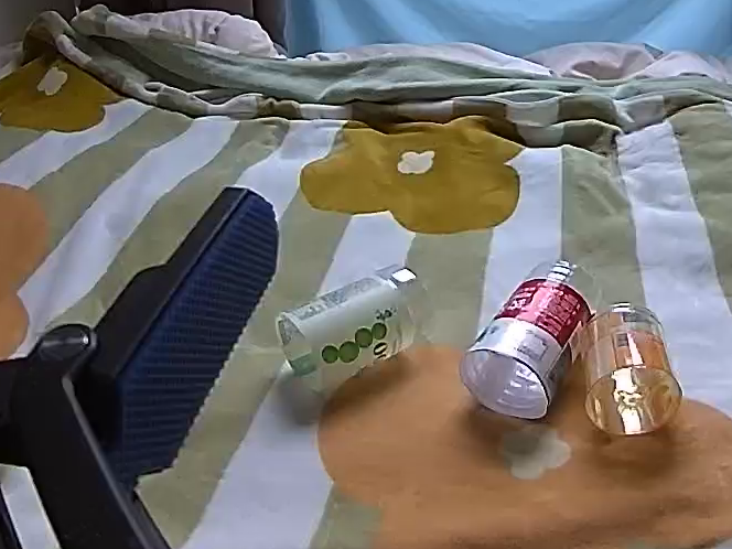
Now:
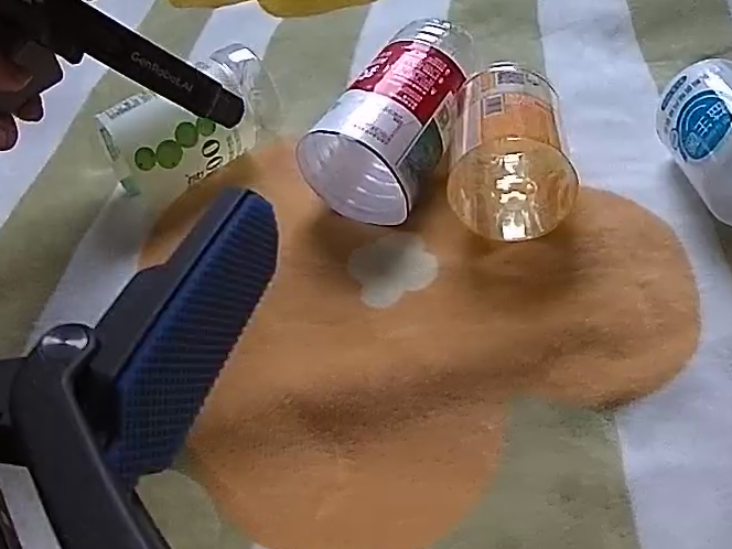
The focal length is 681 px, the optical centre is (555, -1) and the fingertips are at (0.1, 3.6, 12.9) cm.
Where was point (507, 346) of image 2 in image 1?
[624, 508]
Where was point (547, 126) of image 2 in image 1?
[660, 356]
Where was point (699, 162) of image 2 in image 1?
out of view
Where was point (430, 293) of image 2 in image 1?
[565, 470]
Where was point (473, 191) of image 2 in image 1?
[603, 400]
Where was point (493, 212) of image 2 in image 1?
[615, 414]
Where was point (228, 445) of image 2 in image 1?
out of view
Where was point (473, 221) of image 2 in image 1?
[601, 421]
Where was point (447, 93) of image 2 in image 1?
[578, 322]
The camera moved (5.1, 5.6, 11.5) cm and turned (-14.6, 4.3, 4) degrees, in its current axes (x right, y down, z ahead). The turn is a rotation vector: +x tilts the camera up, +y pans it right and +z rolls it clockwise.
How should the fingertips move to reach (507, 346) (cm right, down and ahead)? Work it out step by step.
Same point in image 1: (624, 508)
Lens distortion: too large to triangulate
Estimated depth ≈ 25.4 cm
Right of the camera ≈ -2.0 cm
Down from the camera ≈ 14.3 cm
From the fingertips = (right, down, depth) - fingertips = (-2.0, 14.3, 25.4) - (0.1, 3.6, 12.9) = (-2.1, 10.7, 12.5) cm
Between the fingers? no
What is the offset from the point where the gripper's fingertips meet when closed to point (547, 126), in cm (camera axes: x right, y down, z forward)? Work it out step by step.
Same point in image 1: (660, 356)
Lens distortion: too large to triangulate
Estimated depth ≈ 30.9 cm
Right of the camera = (x - centre x) * depth / focal length = (547 - 555) * 30.9 / 681 = -0.4 cm
Down from the camera = (y - centre y) * depth / focal length = (126 - (-1)) * 30.9 / 681 = 5.8 cm
From the fingertips = (right, down, depth) - fingertips = (-0.4, 5.8, 30.9) - (0.1, 3.6, 12.9) = (-0.5, 2.2, 18.0) cm
Between the fingers? no
